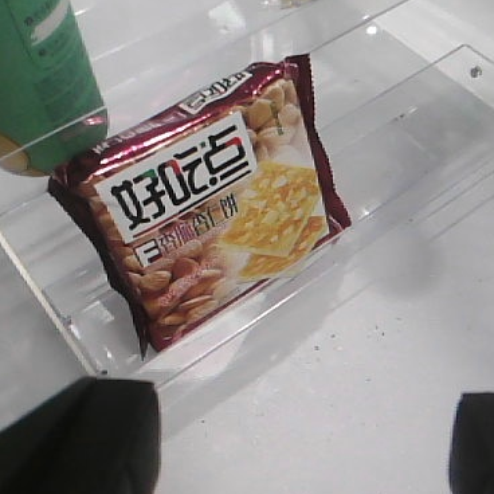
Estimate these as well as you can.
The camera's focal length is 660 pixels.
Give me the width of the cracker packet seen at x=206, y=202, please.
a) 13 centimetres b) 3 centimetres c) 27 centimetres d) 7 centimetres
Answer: a) 13 centimetres
